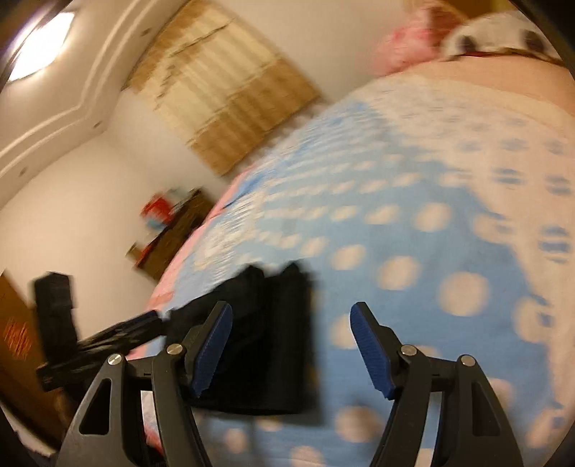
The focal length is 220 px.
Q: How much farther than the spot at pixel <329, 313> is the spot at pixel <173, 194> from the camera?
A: 2.437 metres.
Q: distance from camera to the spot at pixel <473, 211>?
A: 0.129 metres.
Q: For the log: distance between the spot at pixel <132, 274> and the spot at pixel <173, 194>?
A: 1.198 metres.
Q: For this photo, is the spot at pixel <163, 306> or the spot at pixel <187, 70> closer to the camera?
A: The spot at pixel <163, 306>.
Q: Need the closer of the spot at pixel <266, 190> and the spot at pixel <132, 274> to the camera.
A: The spot at pixel <266, 190>.
